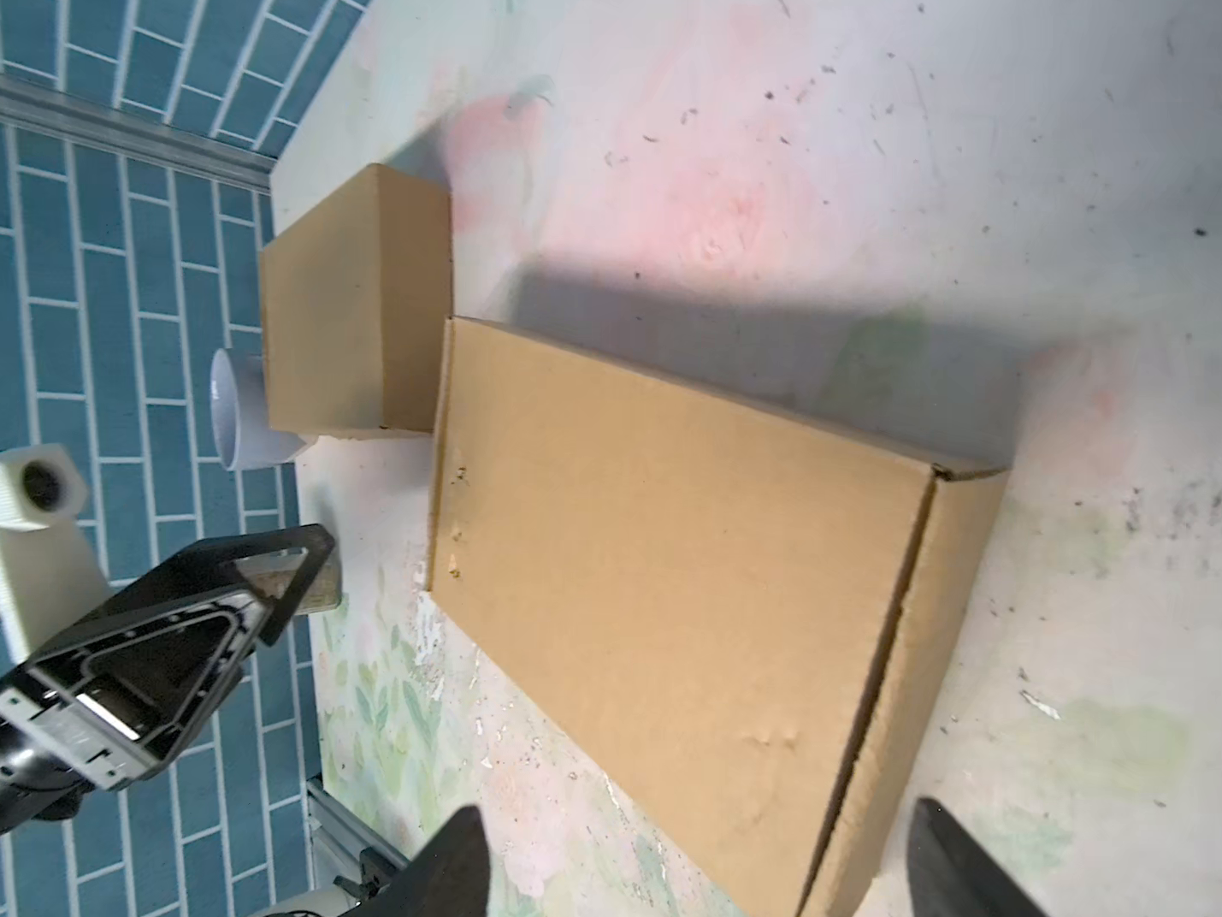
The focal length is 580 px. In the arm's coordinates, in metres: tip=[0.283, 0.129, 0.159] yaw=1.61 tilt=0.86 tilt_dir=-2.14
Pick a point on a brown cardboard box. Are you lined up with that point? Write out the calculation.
Brown cardboard box: at (357, 269)
Going straight down, the gripper lands at: (972, 652)
Offset right in the image ≈ -0.382 m
Offset up in the image ≈ 0.199 m
Image right, in the arm's axes = (cos(yaw), sin(yaw)) = (cos(1.61), sin(1.61)) = (-0.039, 0.999)
Image up, in the arm's axes = (-sin(yaw), cos(yaw)) = (-0.999, -0.039)
Move = offset right * image right + offset up * image up = -0.382 * (-0.039, 0.999) + 0.199 * (-0.999, -0.039) = (-0.184, -0.389) m
Target = tip + move = (0.283, 0.129) + (-0.184, -0.389) = (0.099, -0.260) m
Length of the move = sqrt((-0.184)^2 + (-0.389)^2) = 0.430 m
Lined up (within 0.02 m)? 0.430 >= 0.02, so no
